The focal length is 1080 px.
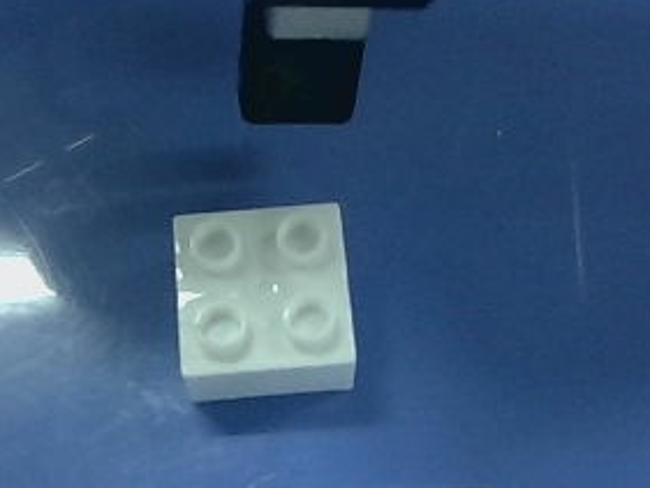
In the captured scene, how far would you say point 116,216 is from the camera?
0.225 m

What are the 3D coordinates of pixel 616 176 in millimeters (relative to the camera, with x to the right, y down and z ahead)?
(61, -14, 229)

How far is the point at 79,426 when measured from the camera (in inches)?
8.20

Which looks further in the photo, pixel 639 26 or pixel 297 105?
pixel 639 26

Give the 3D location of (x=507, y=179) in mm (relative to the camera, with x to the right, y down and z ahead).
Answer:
(39, -14, 229)

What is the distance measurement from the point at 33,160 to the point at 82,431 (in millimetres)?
61

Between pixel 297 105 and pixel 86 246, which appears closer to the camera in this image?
pixel 297 105

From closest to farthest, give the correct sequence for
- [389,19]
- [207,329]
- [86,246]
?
[207,329] < [86,246] < [389,19]

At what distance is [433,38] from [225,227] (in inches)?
2.84

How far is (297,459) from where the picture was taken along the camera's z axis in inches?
8.12

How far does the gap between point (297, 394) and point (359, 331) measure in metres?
0.018

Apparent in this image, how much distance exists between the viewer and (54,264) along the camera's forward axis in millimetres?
221

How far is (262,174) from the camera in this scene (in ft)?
0.752

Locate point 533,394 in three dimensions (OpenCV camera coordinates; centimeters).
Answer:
(4.1, 3.0, 21.2)

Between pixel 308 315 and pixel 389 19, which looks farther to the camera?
pixel 389 19

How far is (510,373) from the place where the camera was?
0.700ft

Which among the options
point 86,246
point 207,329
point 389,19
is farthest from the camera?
point 389,19

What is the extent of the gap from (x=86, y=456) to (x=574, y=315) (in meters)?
0.101

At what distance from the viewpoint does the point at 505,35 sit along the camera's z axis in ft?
0.794

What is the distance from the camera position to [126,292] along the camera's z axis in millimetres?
219

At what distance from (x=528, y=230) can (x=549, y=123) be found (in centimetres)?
2.6

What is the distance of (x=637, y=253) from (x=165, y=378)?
10.0 centimetres

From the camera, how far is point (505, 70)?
0.784ft
